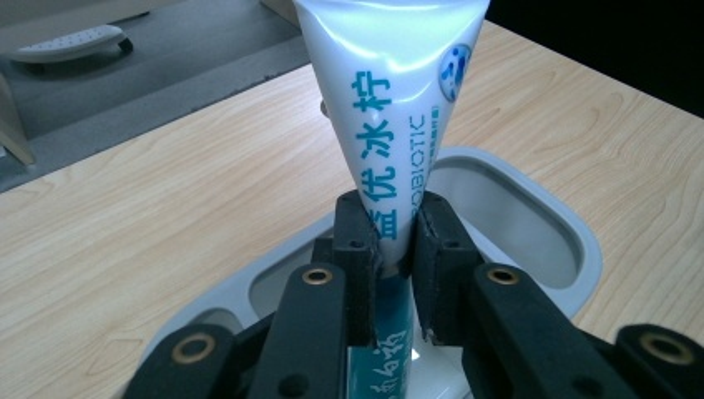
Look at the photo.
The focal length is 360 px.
Compare the point at [2, 228] with the point at [293, 253]: which one is closer to the camera?
Answer:
the point at [293, 253]
Is the point at [221, 25] in excess of 300 centimetres from the lens? True or false?
Answer:
false
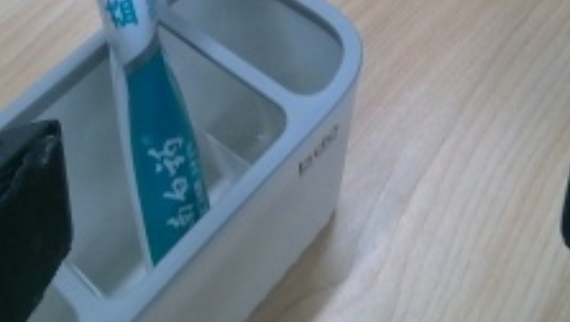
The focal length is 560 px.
Compare the point at [497, 19] with the point at [277, 300]: which one is closer to the camera?
Answer:
the point at [277, 300]
Is the point at [126, 159] in excess of 27 centimetres from the lens? True or false?
Answer:
false
